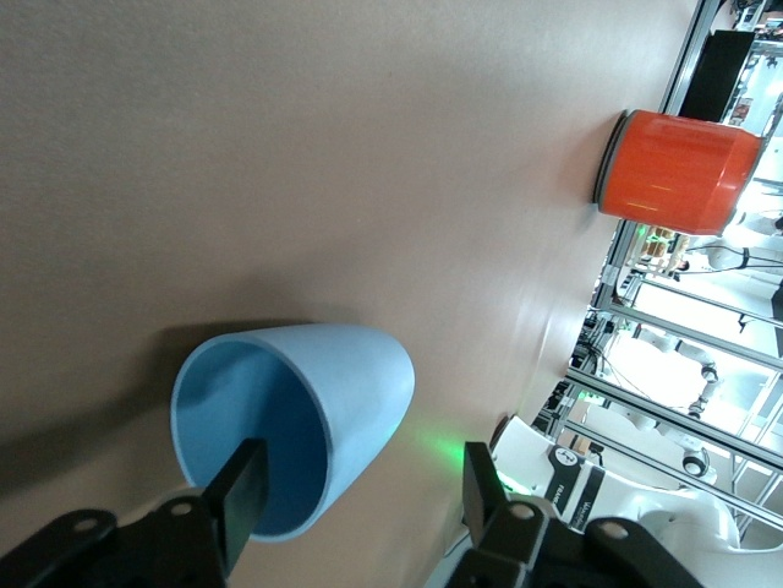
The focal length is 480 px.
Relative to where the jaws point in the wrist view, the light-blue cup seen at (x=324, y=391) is 0.033 m up.
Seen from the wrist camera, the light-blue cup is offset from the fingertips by 0.013 m to the left.
